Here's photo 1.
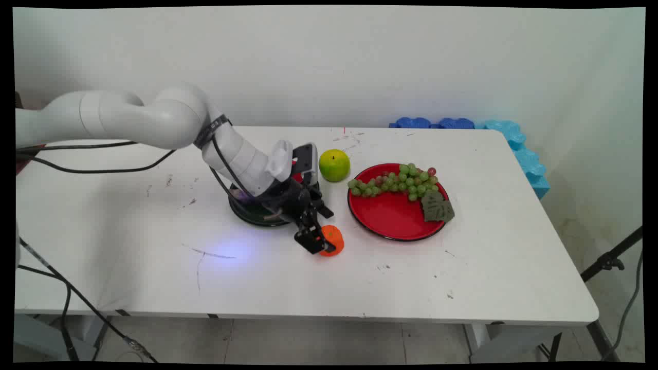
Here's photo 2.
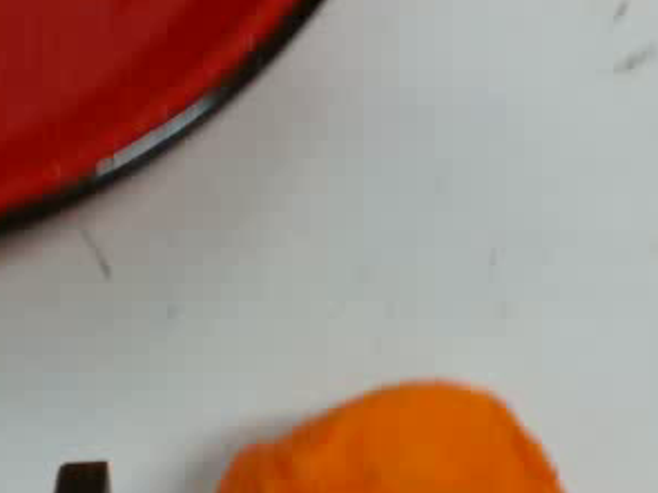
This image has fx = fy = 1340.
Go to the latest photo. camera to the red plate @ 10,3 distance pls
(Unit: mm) About 246 mm
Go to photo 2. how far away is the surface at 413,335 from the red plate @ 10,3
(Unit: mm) About 95 mm
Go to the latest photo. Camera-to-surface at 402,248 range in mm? About 243 mm
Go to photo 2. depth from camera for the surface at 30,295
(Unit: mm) About 229 mm
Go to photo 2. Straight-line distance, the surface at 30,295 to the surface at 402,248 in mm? About 66 mm
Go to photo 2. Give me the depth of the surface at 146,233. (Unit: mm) About 237 mm
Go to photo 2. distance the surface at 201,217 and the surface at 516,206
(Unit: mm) About 57 mm
